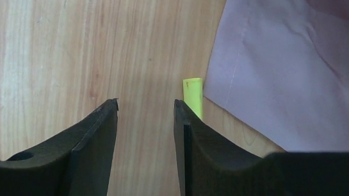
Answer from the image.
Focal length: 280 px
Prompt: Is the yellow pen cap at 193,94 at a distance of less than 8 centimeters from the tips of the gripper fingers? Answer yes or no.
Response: Yes

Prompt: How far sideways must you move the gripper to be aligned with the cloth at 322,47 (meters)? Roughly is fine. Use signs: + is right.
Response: 0.13

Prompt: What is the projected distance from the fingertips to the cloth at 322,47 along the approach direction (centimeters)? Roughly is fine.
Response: 6

